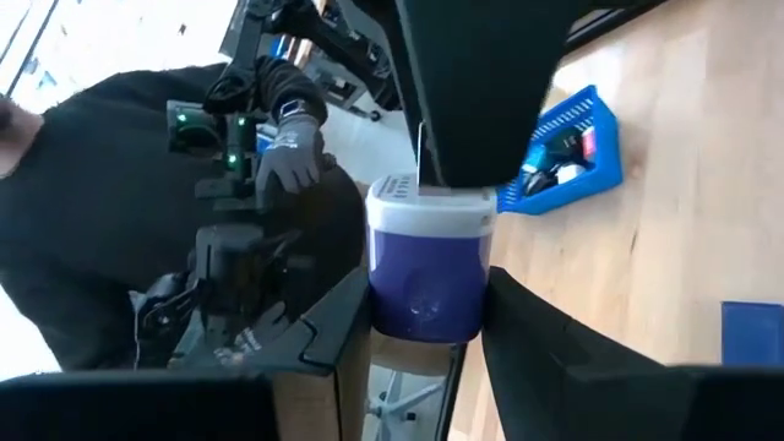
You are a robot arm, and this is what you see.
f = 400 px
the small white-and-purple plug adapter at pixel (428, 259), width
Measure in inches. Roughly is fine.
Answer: It's about 1 inch across.
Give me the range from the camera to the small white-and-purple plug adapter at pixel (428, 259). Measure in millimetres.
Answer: Its depth is about 84 millimetres.
